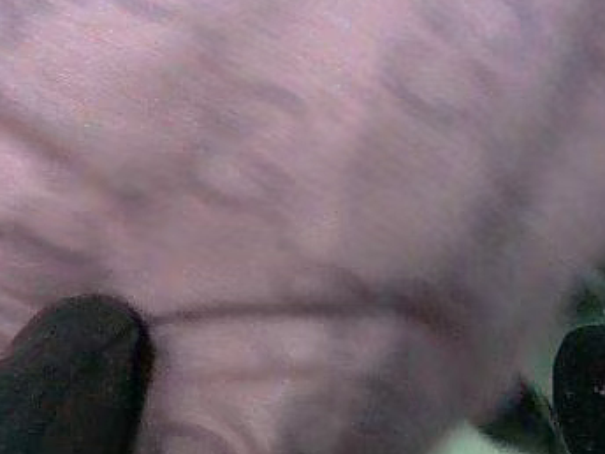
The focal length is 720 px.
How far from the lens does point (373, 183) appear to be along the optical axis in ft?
0.329

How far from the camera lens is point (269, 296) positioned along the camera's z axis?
0.100m

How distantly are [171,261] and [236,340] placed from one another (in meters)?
0.014

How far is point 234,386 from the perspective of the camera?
96 mm

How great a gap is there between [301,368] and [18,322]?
0.038 meters

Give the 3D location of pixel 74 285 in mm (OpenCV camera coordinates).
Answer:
(-31, 8, 96)

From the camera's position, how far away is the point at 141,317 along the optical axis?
0.097 metres

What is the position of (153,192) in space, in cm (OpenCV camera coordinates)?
(-2.0, -0.4, 9.8)

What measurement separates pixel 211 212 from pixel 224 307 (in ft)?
0.043

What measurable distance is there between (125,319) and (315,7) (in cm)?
4.6

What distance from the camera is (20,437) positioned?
2.58 inches

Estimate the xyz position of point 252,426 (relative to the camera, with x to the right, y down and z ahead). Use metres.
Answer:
(-0.007, 0.027, 0.094)

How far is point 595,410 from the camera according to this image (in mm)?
91

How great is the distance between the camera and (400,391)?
0.103m

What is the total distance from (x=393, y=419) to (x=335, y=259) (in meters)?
0.025

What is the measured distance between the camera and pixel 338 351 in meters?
0.101

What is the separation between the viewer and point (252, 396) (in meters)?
0.096
